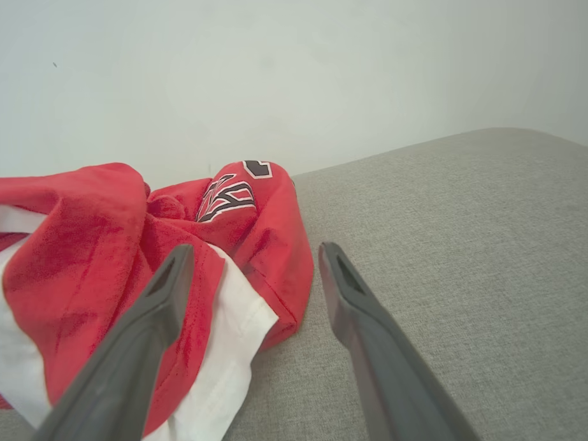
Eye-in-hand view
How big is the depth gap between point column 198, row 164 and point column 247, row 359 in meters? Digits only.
0.448
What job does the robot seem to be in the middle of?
It seems to be handling a piece of clothing, perhaps to pick it up or fold it.
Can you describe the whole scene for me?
A crumpled red and white piece of fabric with some dark lettering lies on the left side of a grey, cloth-like surface. Two dark gripper fingers reach in from the bottom, and a plain pale wall fills the background.
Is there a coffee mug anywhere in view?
No, there isn't.
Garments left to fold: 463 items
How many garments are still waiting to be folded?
463 items
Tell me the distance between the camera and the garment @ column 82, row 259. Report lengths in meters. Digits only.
0.150
